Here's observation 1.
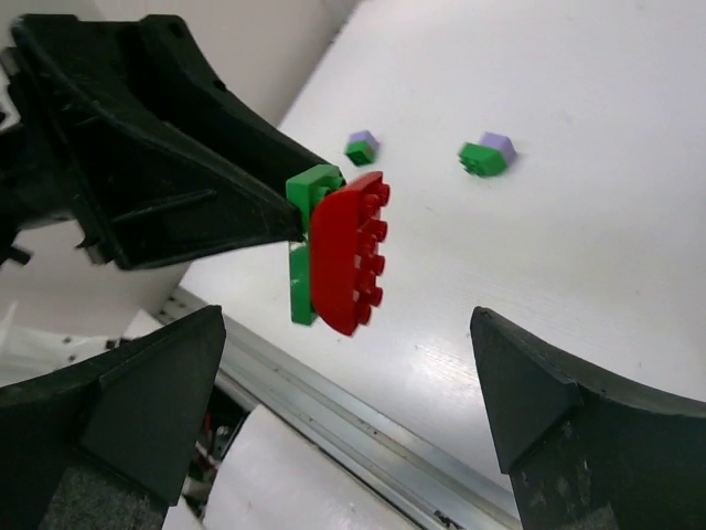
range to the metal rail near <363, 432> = 17.7 in
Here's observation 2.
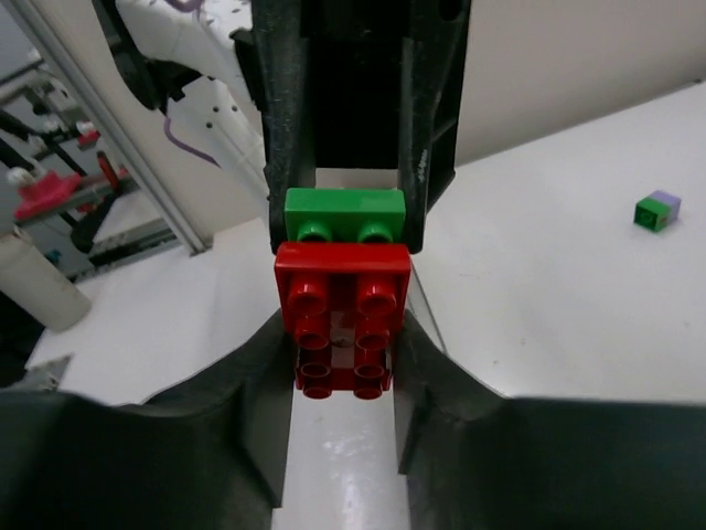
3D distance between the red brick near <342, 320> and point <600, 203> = 23.4 in
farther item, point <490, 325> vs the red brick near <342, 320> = point <490, 325>
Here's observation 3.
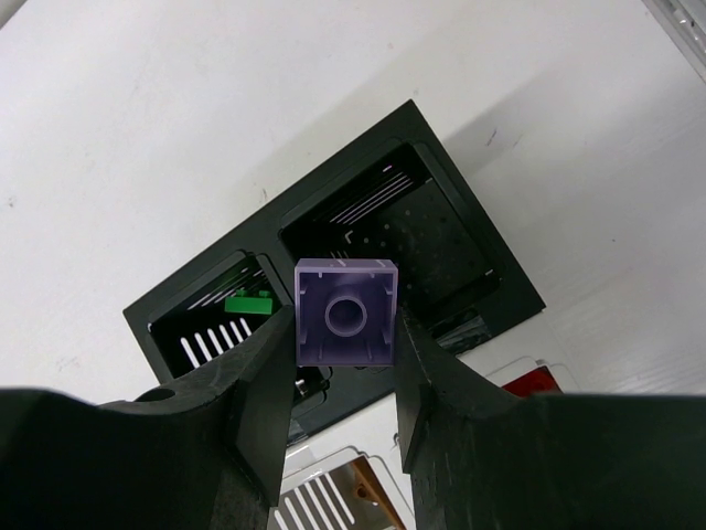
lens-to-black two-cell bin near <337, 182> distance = 7.8 in
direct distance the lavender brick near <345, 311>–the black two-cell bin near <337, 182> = 3.0 in
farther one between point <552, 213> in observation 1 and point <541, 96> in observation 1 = point <541, 96> in observation 1
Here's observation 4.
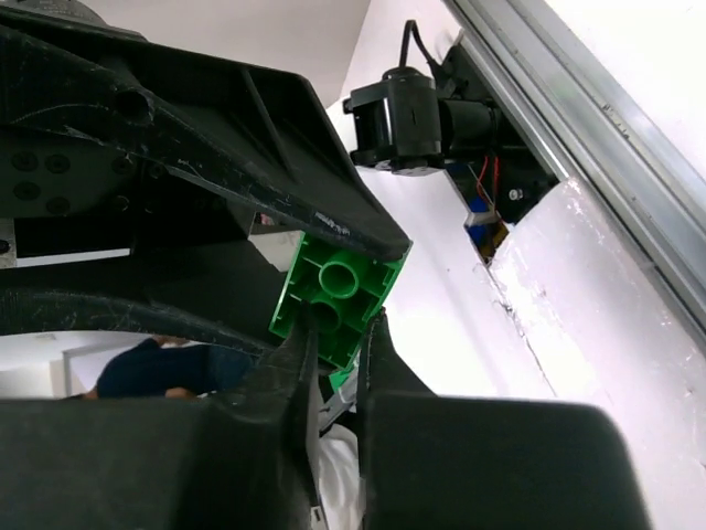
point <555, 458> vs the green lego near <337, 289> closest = point <555, 458>
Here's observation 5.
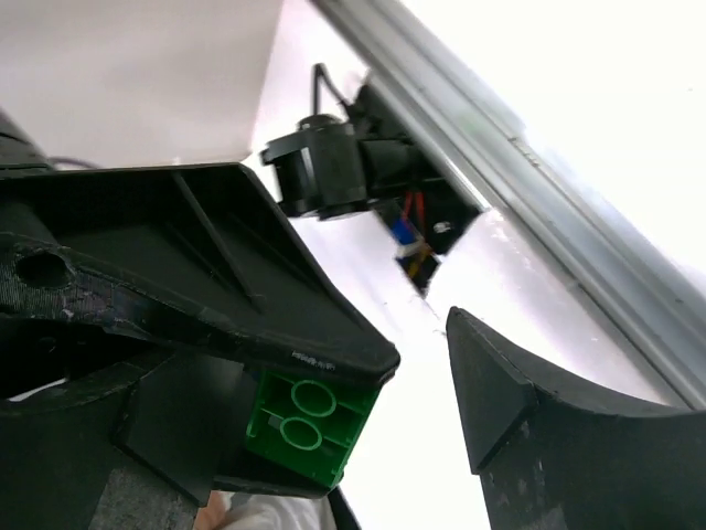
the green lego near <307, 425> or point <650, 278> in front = the green lego near <307, 425>
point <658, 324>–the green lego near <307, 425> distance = 11.6 in
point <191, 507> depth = 4.1 in
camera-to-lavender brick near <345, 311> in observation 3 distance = 5.6 in
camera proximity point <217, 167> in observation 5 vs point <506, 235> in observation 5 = point <217, 167> in observation 5
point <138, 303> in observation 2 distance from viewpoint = 30.2 in
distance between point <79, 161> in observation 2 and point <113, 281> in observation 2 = 32.6 in
